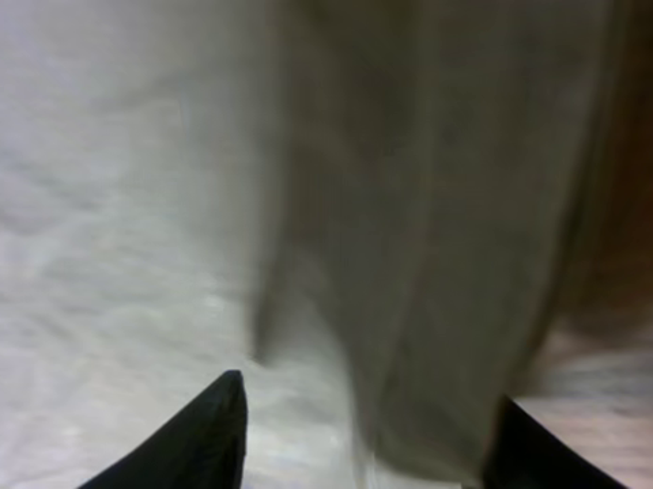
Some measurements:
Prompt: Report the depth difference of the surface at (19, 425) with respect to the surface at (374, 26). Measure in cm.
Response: 11.9 cm

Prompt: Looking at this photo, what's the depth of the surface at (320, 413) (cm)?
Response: 10.8 cm

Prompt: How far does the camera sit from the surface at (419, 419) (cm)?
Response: 9.6 cm

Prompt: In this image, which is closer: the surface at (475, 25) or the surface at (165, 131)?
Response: The surface at (475, 25)

